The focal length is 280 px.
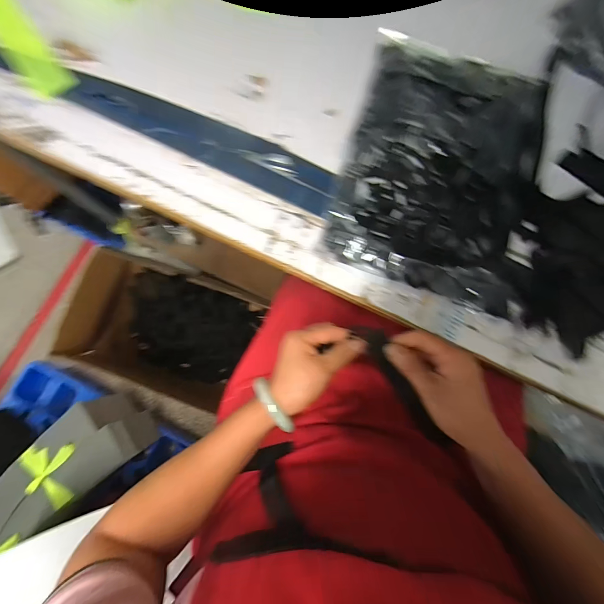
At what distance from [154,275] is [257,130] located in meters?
0.707

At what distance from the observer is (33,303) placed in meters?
1.150

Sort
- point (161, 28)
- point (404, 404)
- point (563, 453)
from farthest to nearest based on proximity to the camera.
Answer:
point (563, 453) → point (161, 28) → point (404, 404)

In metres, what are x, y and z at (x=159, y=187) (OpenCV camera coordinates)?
(-0.215, -0.173, 0.426)

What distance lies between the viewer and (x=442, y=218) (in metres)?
0.407

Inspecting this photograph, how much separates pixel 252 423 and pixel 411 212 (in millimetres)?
365

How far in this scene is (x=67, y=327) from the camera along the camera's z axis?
0.714 m

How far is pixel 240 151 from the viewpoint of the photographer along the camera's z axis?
43.8cm

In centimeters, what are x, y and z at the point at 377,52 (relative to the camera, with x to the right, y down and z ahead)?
(12.3, -40.9, 46.1)

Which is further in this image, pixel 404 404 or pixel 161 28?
pixel 161 28

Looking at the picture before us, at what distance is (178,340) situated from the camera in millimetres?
995

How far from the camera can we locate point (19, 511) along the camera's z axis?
2.272ft

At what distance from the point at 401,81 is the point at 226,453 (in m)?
0.580

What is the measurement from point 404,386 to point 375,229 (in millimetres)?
228

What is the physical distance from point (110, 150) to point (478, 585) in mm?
639

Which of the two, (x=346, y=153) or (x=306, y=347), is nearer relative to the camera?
(x=306, y=347)

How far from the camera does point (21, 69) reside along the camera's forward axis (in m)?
0.456

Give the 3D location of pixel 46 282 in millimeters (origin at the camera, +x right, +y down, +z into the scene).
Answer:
(-1059, -80, 1167)

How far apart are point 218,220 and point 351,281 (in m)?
0.217

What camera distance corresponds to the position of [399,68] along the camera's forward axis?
1.470 ft

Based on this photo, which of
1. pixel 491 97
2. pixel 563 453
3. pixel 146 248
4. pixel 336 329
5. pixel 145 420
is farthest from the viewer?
pixel 146 248

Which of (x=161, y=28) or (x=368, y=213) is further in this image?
(x=161, y=28)

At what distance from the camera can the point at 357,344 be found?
12.75 inches
